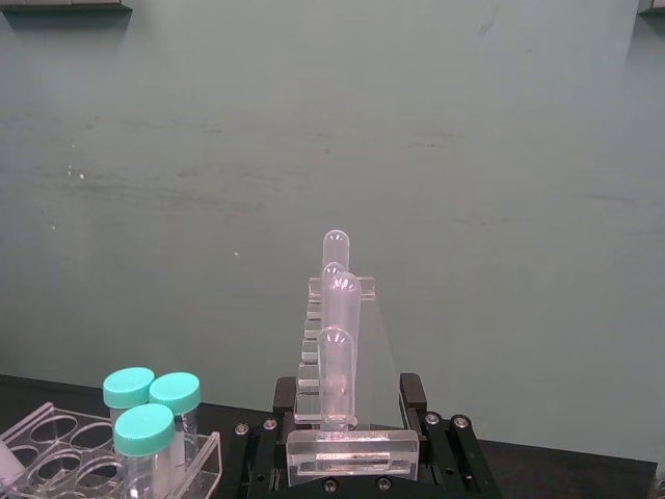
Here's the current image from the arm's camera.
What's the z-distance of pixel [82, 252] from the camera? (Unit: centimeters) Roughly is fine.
About 85 centimeters.
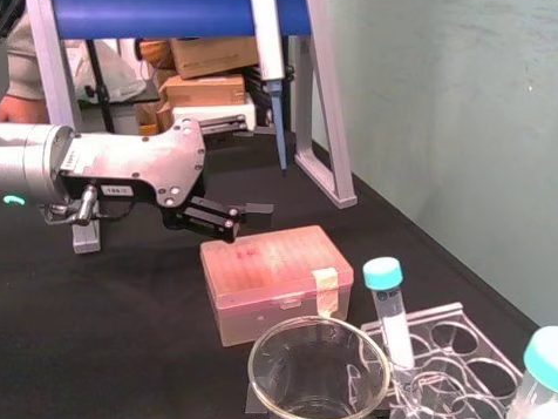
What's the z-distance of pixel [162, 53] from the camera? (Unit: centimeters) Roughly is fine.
About 224 centimeters.
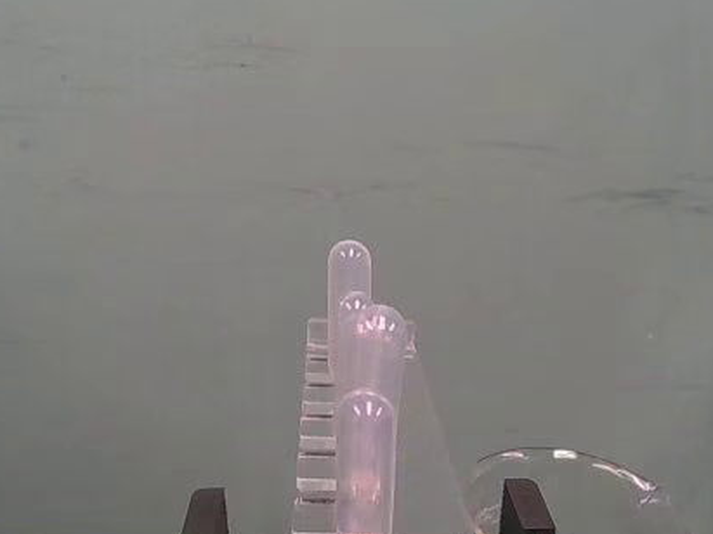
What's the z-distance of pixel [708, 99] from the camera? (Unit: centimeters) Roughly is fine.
About 72 centimeters.
